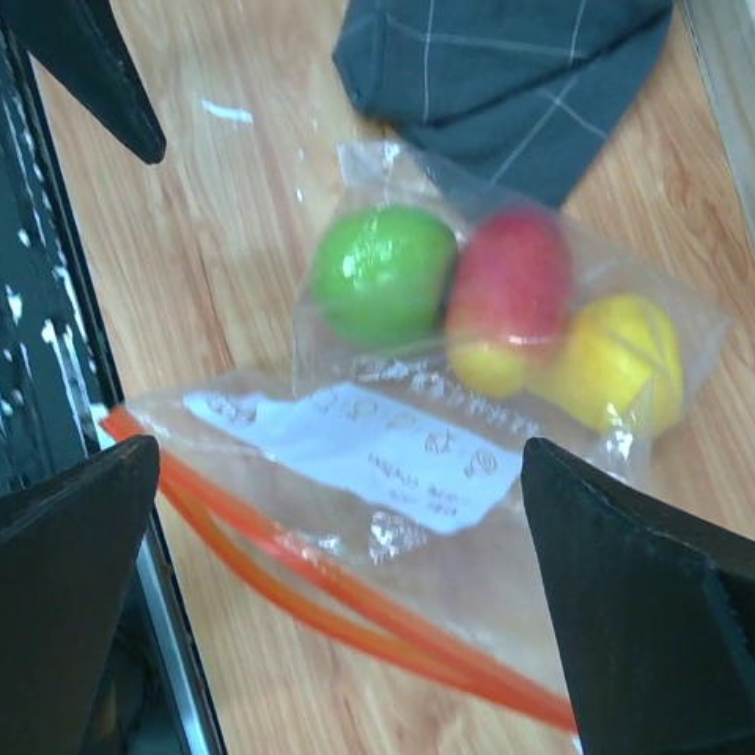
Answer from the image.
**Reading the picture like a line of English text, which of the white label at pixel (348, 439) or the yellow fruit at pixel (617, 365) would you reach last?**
the yellow fruit

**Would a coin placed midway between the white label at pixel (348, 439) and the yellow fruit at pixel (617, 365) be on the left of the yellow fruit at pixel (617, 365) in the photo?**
yes

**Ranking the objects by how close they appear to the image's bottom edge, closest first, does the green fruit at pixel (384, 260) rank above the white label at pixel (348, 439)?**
no

